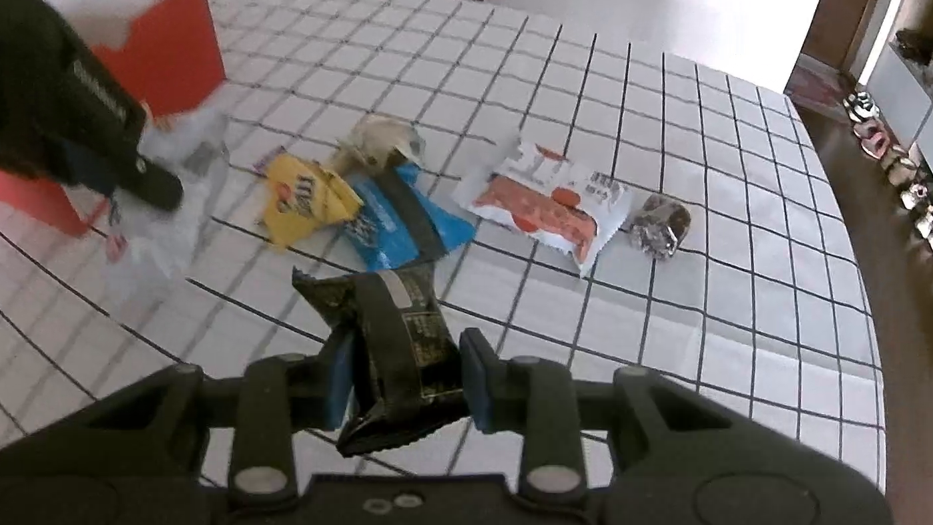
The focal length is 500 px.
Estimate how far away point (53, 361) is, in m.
0.23
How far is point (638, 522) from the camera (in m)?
0.05
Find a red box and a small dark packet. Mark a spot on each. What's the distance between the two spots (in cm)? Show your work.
Red box: pixel (151, 29), depth ≈ 30.3 cm
Small dark packet: pixel (406, 358), depth ≈ 11.8 cm
Gap across the image ≈ 25.2 cm
Depth gap = 30.3 - 11.8 = 18.5 cm
Total distance = sqrt(gap across the image^2 + depth gap^2) = sqrt(25.2^2 + 18.5^2) = 31.3 cm
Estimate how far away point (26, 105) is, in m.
0.11
